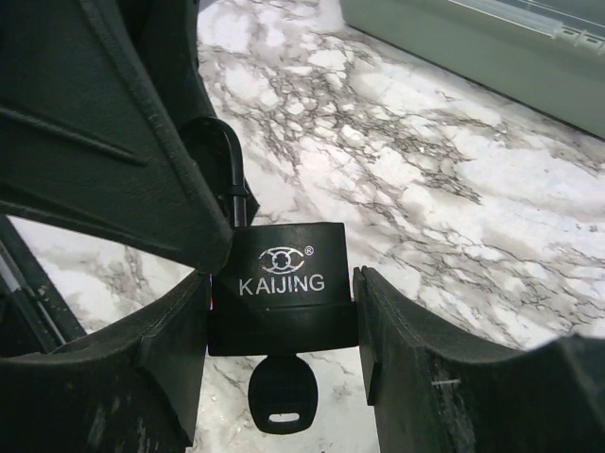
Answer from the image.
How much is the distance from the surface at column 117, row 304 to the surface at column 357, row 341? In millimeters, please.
347
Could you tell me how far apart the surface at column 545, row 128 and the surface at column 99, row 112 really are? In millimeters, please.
463
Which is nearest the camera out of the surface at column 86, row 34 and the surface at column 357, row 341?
surface at column 86, row 34
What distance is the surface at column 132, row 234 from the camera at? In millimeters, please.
101
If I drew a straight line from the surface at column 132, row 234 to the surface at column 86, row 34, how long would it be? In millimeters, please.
51
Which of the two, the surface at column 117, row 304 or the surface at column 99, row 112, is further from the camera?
surface at column 117, row 304
